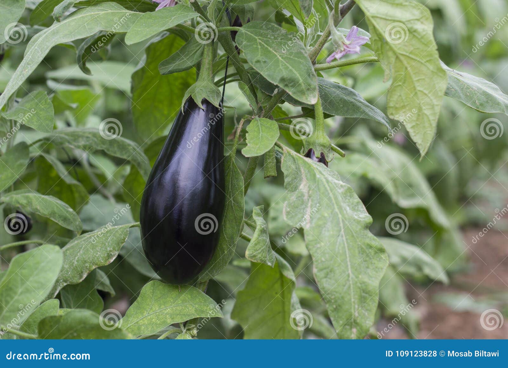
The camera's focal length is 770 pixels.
Query: Grasp planning: width of the eggplant at (x=185, y=195), in inches? Number only.
Result: 2.9
Query: What's the physical length of the eggplant at (x=185, y=195), in inches? Number only.
Result: 6.9
Query: How long is the drooping leaf at (x=336, y=242), as best you can tell, in inches? Number only.
Result: 6.6
Query: What's the 3D distance the purple flower at (x=349, y=45) to the drooping leaf at (x=336, y=242), in inches? Number only.
Result: 8.0
Query: How long would the purple flower at (x=349, y=45) be if I held it up to a ruler, in inches? Number only.
Result: 1.7
Query: depth of the drooping leaf at (x=336, y=242)
(Unit: inches) Number only.
Result: 25.8
